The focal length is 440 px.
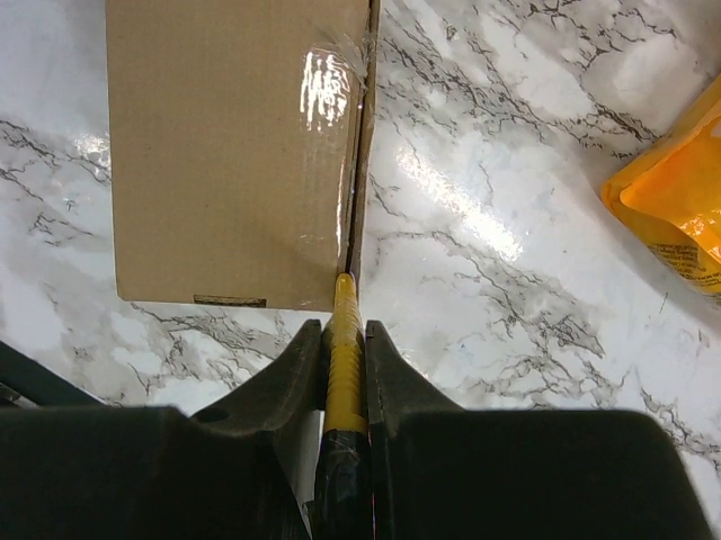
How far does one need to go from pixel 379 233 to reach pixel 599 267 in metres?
0.133

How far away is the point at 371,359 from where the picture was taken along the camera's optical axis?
10.7 cm

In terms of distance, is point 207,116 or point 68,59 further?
point 68,59

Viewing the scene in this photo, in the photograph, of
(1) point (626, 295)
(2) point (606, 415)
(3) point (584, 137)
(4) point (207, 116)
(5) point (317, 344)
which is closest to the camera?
(2) point (606, 415)

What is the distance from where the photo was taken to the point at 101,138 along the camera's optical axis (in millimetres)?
215

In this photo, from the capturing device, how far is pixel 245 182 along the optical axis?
0.173m

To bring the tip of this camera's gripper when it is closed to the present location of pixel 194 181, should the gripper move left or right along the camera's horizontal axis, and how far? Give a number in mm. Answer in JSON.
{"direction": "left", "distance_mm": 60}

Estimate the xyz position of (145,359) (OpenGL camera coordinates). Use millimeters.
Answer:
(-122, -49, -247)

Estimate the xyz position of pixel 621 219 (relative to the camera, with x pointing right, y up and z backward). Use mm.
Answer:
(142, 29, -242)

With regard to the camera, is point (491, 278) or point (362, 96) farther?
point (491, 278)

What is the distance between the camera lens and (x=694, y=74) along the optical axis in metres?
0.233

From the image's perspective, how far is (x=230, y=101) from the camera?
167 mm

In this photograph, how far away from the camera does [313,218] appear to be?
181 mm

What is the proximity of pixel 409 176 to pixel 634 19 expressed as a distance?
0.139m

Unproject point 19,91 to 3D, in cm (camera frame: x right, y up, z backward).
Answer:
(-16.2, 8.5, -20.6)

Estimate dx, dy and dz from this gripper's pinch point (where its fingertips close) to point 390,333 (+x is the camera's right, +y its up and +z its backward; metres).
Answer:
(0.022, -0.016, -0.107)

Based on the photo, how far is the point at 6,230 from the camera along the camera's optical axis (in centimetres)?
22.2

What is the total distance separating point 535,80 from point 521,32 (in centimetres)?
2.5

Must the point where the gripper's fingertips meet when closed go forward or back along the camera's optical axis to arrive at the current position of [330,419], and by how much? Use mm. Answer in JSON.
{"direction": "back", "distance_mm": 58}

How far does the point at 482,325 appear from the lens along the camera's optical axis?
260 millimetres

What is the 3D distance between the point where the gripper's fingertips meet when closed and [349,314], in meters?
0.007

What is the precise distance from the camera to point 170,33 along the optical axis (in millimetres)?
159

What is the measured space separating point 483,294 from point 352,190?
114 mm

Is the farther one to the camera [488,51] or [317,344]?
[488,51]

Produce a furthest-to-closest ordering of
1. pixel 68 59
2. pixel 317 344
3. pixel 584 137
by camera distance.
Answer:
pixel 584 137 → pixel 68 59 → pixel 317 344

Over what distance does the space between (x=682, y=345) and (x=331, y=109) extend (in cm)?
26.3

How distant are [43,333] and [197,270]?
0.126m
